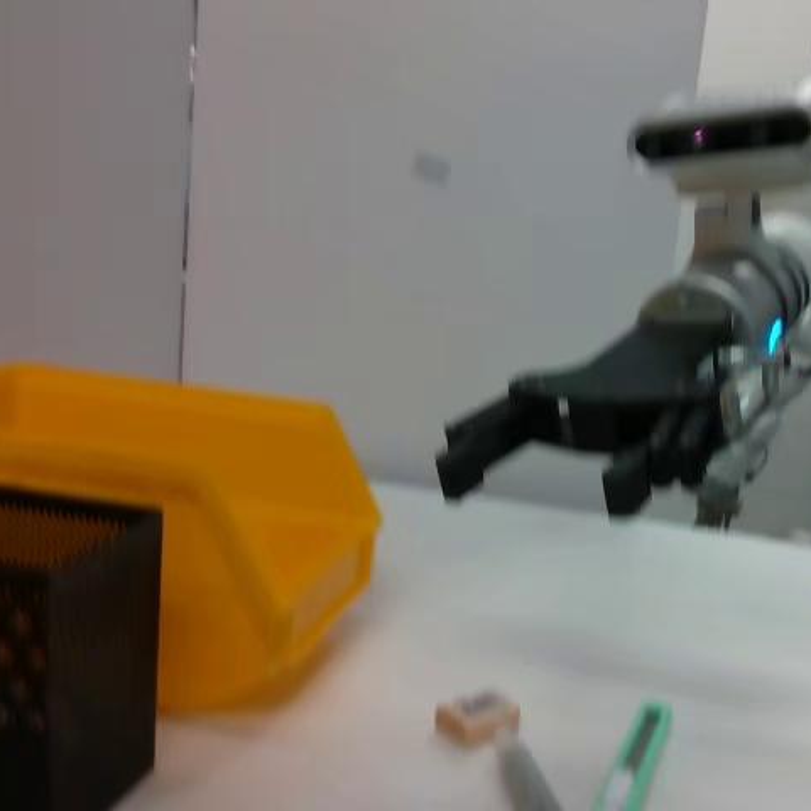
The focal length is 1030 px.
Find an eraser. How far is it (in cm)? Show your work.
Location: (473, 718)
Edge pixels: (438, 731), (518, 708)
Size in the image = sqrt((518 - 438)**2 + (731 - 708)**2) = 83 px
True size ~ 3.7 cm
Depth = focal length * true size / size in the image = 1030 * 3.7 / 83 = 45.9 cm
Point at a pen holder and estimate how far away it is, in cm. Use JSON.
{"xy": [76, 565], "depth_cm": 33.6}
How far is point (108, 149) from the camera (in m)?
0.74
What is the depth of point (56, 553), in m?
0.40
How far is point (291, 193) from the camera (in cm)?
84.9
